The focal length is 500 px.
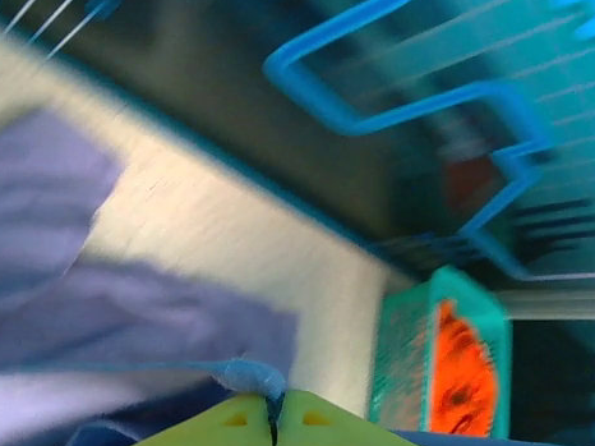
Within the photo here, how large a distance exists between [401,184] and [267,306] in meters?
0.207

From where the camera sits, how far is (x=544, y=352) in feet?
2.701

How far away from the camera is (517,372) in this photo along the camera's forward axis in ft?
2.749

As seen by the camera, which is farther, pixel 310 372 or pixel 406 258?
pixel 406 258

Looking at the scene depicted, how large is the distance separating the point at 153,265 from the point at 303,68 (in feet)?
0.743

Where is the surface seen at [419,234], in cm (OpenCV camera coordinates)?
(16.8, 1.6, 69.8)

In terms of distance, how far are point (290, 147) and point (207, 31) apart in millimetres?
172

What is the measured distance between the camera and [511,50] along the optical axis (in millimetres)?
364

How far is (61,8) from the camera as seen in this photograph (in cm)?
37.6

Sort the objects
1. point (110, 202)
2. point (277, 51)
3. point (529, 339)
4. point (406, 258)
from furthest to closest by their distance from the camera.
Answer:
point (529, 339), point (406, 258), point (110, 202), point (277, 51)

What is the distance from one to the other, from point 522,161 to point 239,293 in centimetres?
31.8

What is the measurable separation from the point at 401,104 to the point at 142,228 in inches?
10.28

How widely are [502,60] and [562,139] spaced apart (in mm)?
124

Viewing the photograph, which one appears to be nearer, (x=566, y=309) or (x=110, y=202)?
(x=110, y=202)

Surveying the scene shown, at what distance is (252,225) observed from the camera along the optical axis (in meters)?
0.574

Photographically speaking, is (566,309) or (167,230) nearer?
(167,230)

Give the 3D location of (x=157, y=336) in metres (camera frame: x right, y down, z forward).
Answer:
(-0.133, 0.108, 0.461)

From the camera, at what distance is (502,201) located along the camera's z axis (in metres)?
0.574

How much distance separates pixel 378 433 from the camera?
7.3 centimetres

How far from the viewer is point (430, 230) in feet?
2.227

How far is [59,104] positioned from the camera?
16.48 inches

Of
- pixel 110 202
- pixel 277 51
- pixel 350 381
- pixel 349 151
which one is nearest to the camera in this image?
pixel 277 51

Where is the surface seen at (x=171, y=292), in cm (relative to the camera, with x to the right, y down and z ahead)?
(-12.3, 6.8, 47.9)
